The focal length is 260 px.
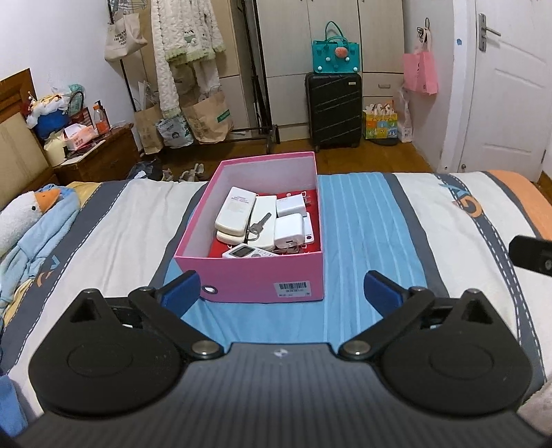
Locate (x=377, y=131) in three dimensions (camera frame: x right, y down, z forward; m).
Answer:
(0.735, -0.594, 1.754)

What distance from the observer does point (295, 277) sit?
13.29 inches

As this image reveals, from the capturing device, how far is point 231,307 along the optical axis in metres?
0.378

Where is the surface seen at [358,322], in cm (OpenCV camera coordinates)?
(11.2, 15.5, 32.6)

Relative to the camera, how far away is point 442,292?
32.0 centimetres

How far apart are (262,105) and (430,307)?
2.080 m

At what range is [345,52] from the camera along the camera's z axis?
4.304 feet

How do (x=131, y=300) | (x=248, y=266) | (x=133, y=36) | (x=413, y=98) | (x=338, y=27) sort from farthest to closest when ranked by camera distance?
(x=413, y=98) > (x=338, y=27) > (x=133, y=36) > (x=248, y=266) > (x=131, y=300)

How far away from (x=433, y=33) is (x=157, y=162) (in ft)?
5.631

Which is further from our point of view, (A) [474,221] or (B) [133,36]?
(B) [133,36]

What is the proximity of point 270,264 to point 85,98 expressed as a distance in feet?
5.139

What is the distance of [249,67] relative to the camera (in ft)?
5.742

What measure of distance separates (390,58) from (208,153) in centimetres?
154.7

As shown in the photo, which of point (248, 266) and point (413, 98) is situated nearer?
point (248, 266)

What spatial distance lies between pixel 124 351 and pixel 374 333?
6.8 cm

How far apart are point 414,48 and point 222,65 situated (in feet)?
4.478

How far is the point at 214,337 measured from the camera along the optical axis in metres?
0.336

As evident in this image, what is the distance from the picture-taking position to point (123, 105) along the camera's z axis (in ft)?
4.756

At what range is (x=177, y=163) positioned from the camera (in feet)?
6.007

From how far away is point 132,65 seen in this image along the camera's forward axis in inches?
55.24

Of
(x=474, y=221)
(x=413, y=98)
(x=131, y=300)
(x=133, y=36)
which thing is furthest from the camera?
(x=413, y=98)

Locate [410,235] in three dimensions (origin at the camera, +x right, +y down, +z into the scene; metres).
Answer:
(0.254, 0.045, 0.448)

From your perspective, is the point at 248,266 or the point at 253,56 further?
the point at 253,56
